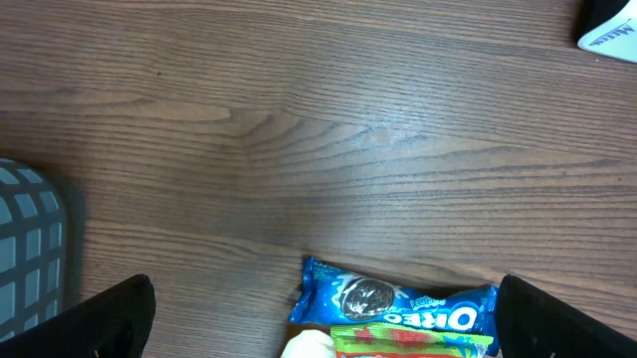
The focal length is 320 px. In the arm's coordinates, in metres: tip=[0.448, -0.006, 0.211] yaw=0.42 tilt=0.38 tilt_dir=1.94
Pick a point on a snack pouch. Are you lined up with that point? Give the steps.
Snack pouch: at (345, 298)
Going straight down, the gripper lands at: (315, 198)
Error right in the image ≈ 0.026 m
Error up in the image ≈ -0.082 m
Image right, in the arm's axes = (cos(yaw), sin(yaw)) = (cos(0.42), sin(0.42)) = (0.913, 0.408)
Image up, in the arm's axes = (-sin(yaw), cos(yaw)) = (-0.408, 0.913)
Move = error right × image right + error up × image up = 0.026 × (0.913, 0.408) + (-0.082) × (-0.408, 0.913) = (0.057, -0.064) m
New position = tip + move = (0.448, -0.006) + (0.057, -0.064) = (0.505, -0.070) m
Distance to move = √(0.057² + (-0.064)²) = 0.086 m
Lined up (within 0.02 m)? 0.086 ≥ 0.02, so no
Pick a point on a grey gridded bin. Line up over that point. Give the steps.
Grey gridded bin: at (32, 205)
Going straight down, the gripper lands at: (315, 198)
Error right in the image ≈ -0.209 m
Error up in the image ≈ 0.003 m
Image right, in the arm's axes = (cos(yaw), sin(yaw)) = (cos(0.42), sin(0.42)) = (0.913, 0.408)
Image up, in the arm's axes = (-sin(yaw), cos(yaw)) = (-0.408, 0.913)
Move = error right × image right + error up × image up = -0.209 × (0.913, 0.408) + 0.003 × (-0.408, 0.913) = (-0.192, -0.083) m
New position = tip + move = (0.448, -0.006) + (-0.192, -0.083) = (0.256, -0.089) m
Distance to move = √((-0.192)² + (-0.083)²) = 0.209 m
Lined up before moving (within 0.02 m)? 0.209 ≥ 0.02, so no
